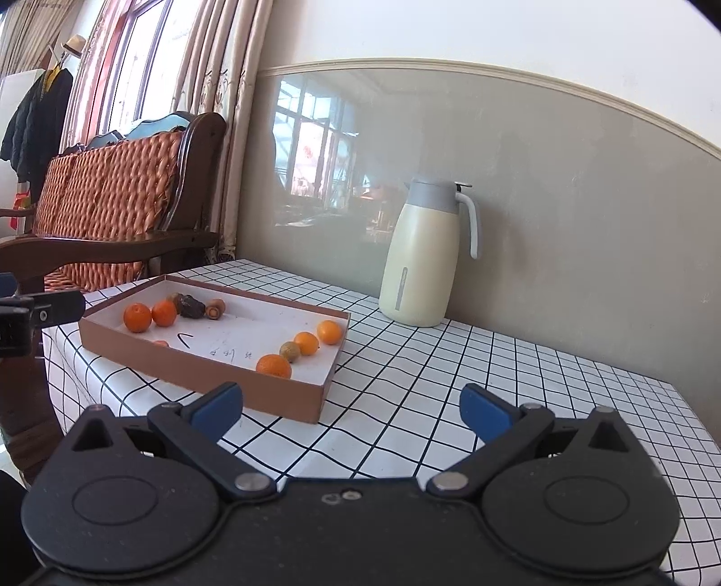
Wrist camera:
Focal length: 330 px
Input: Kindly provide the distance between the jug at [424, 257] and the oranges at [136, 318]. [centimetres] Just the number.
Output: 47.5
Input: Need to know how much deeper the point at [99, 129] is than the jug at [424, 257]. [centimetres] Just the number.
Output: 89.3
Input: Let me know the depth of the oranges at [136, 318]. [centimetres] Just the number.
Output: 39.7
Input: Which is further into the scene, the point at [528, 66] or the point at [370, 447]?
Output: point at [528, 66]
